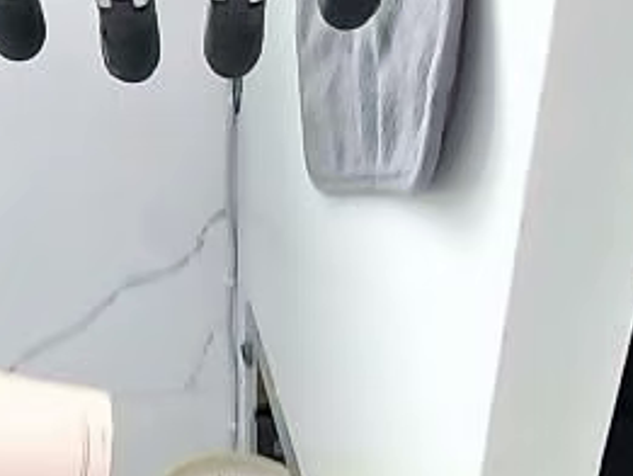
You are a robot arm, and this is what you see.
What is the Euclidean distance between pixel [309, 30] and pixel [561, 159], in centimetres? Around 21 centimetres, point to point.
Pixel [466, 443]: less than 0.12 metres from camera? No.
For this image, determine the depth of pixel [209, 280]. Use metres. 0.85 metres from the camera.
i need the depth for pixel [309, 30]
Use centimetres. 39 centimetres or so.
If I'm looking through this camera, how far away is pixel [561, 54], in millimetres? 204 millimetres or so.
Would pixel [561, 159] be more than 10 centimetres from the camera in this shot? Yes.
